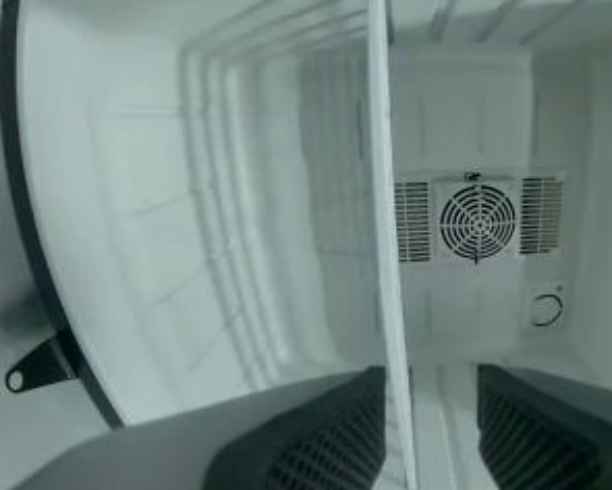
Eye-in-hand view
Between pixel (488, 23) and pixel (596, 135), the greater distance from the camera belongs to pixel (596, 135).
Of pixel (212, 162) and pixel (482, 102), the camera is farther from pixel (212, 162).
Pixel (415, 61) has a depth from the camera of 25.2 centimeters.
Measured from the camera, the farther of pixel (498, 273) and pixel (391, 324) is pixel (498, 273).
